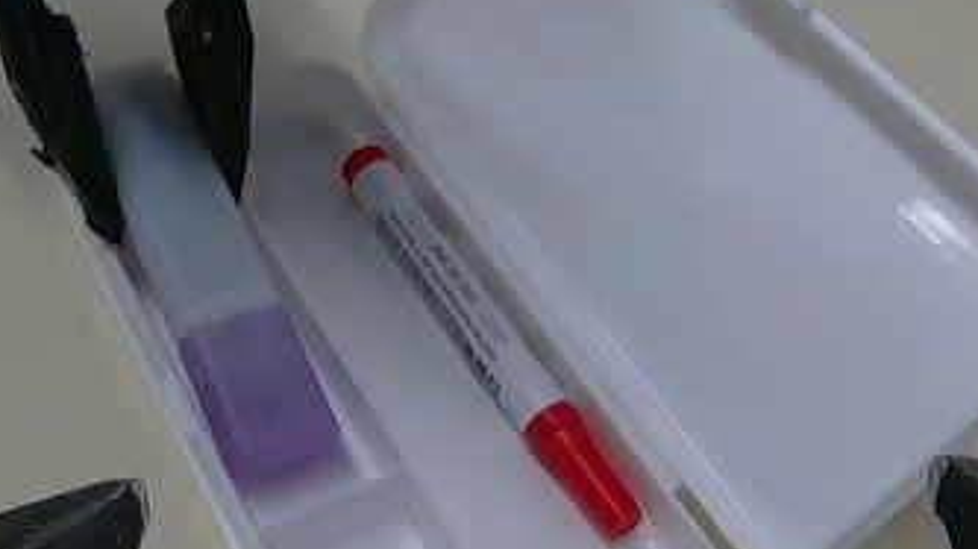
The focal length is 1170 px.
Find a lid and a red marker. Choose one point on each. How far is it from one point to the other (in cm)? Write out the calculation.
Lid: pixel (803, 295), depth ≈ 24.1 cm
Red marker: pixel (559, 441), depth ≈ 25.9 cm
Offset across the image ≈ 5.8 cm
Depth offset = 25.9 − 24.1 = 1.8 cm
Distance = √(offset across the image² + depth offset²) = √(5.8² + 1.8²) = 6.1 cm
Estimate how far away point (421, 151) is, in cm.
31.0
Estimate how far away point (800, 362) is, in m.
0.240
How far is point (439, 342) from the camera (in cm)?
28.4
